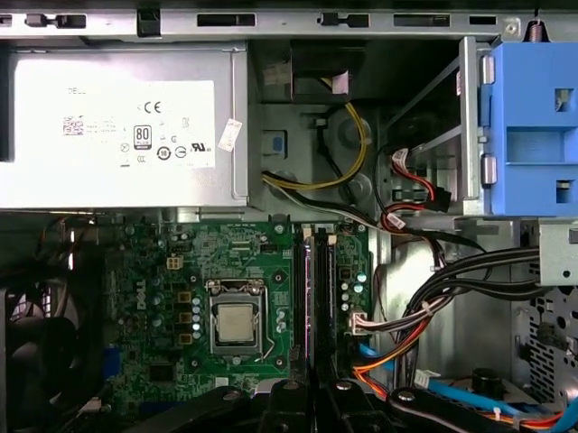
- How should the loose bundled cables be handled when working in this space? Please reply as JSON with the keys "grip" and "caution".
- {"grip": "hold gently and move the bundle aside without tugging", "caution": "avoid straining the wires or pulling on their connectors"}
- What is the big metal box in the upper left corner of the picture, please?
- A power supply unit
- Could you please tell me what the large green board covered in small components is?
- It is a computer motherboard.
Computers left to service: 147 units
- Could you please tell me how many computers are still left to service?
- There are 147 units left to service.
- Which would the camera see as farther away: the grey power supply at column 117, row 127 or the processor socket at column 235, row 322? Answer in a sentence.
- Of the grey power supply at column 117, row 127 and the processor socket at column 235, row 322, the camera is farther from the processor socket.
